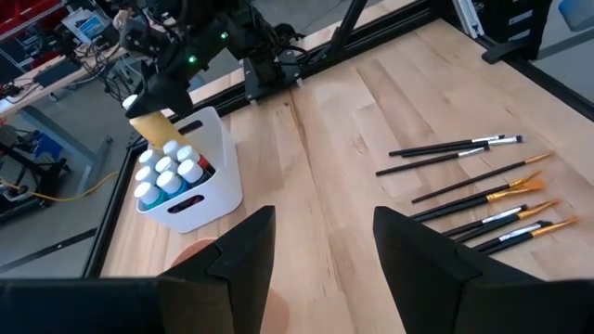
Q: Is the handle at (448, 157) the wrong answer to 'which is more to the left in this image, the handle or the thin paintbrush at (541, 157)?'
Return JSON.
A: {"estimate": "no"}
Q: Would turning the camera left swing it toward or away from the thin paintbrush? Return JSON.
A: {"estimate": "away from"}
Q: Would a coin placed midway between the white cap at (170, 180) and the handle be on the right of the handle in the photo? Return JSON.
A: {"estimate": "no"}
